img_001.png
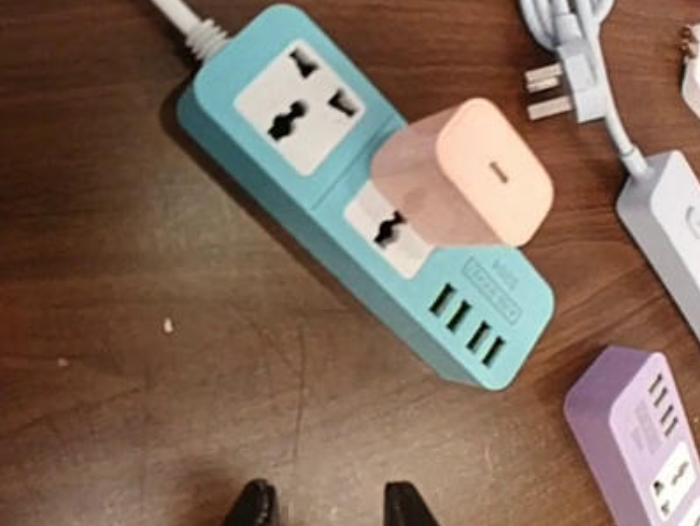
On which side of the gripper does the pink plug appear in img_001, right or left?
right
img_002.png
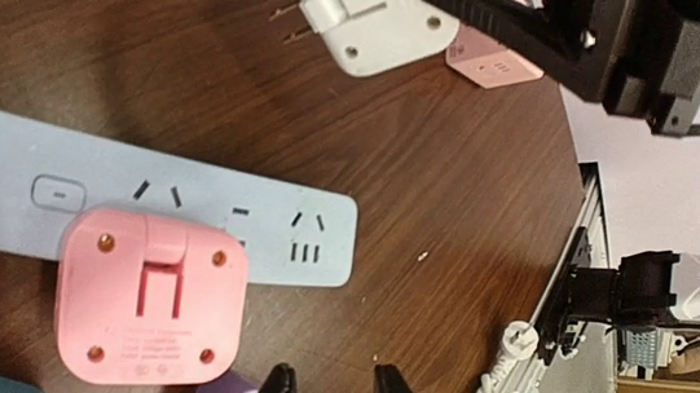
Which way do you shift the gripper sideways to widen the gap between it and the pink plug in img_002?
right
